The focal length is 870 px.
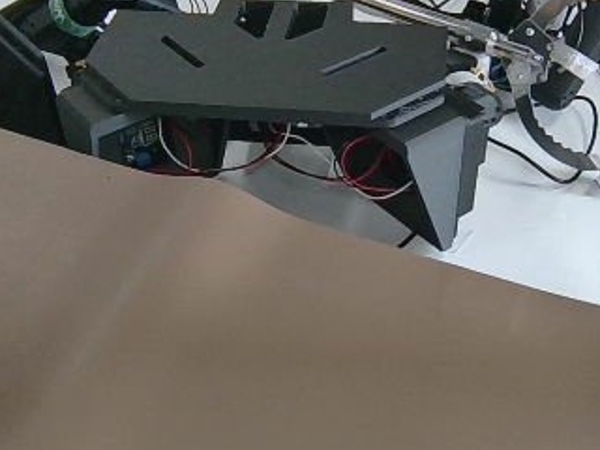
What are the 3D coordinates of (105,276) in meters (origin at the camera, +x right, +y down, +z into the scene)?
(-0.108, 0.029, 0.490)

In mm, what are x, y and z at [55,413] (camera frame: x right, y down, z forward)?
(-119, 92, 431)

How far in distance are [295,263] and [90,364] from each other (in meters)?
0.12

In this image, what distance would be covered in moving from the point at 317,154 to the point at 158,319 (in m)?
0.26

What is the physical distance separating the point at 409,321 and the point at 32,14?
46.7 centimetres

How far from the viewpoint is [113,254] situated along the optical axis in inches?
19.78

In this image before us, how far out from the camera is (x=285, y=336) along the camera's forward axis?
1.494ft

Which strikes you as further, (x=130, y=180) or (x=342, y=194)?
(x=342, y=194)

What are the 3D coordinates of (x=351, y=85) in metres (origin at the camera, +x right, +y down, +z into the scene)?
(0.033, -0.090, 0.561)

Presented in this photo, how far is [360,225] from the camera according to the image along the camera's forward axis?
0.65m

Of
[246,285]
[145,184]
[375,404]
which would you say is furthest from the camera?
[145,184]

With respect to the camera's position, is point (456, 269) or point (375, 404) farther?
point (456, 269)

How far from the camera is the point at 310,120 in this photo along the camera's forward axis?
1.794 ft

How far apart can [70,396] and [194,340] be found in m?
0.07

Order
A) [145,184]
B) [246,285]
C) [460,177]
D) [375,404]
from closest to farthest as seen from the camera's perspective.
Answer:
[375,404], [246,285], [145,184], [460,177]

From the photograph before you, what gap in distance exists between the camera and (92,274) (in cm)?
49.2

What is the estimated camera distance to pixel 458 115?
552 millimetres

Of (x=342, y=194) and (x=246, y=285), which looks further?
(x=342, y=194)

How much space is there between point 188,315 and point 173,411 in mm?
59

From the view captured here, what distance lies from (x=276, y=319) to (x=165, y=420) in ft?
0.26

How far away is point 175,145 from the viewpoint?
0.65 metres

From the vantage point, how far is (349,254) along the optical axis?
49.4 cm

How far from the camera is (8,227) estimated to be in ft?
1.72
